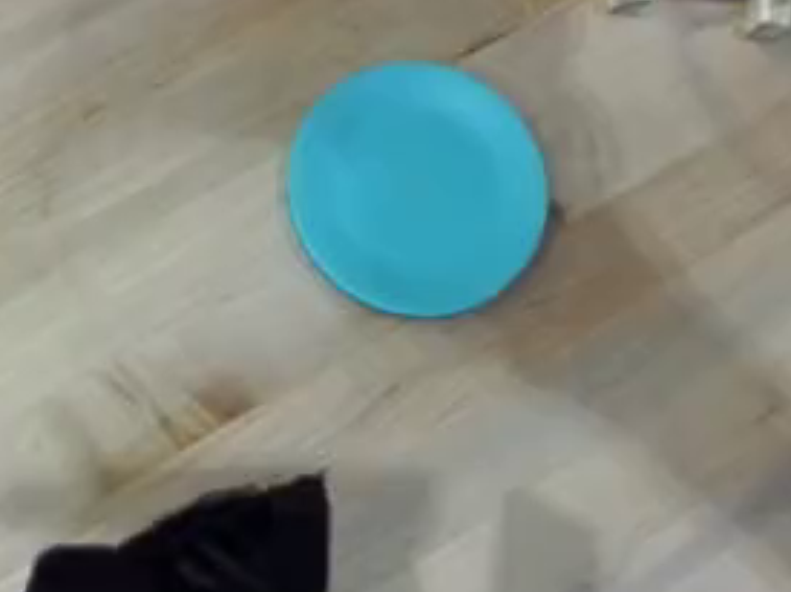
- How much is the width of the light blue plate @ (415, 173) in centimeters? Digits only.
= 11.5
- Please tell me the depth of the light blue plate @ (415, 173) as seen from the camera. (Unit: centimeters) Digits only.
= 46.0
